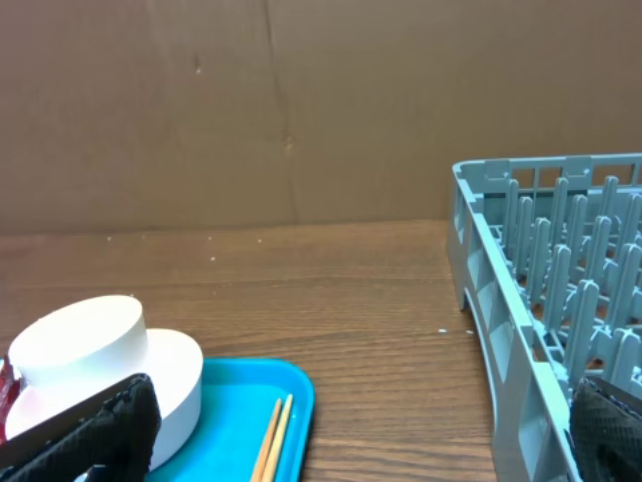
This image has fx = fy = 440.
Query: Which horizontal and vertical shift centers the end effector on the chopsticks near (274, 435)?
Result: left by 63 millimeters, down by 183 millimeters
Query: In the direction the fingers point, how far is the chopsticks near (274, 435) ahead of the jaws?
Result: around 149 millimeters
